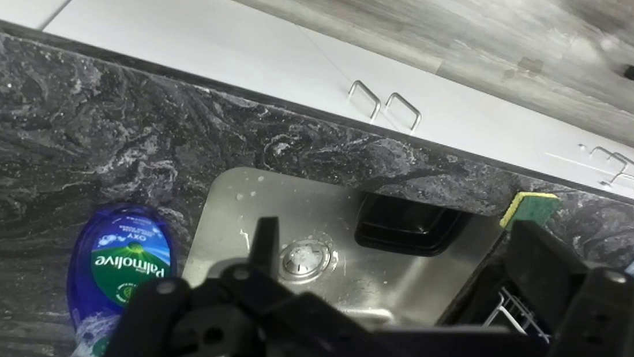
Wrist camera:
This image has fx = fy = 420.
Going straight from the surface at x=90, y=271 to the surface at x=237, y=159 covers 20.6 cm.
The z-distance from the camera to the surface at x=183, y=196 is 54.0 cm.
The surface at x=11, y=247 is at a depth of 51.8 cm.
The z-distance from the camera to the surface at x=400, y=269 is 96.1 cm.
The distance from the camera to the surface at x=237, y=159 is 53.3 cm.
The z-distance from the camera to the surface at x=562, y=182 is 73.1 cm.
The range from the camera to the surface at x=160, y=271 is 44.3 cm.
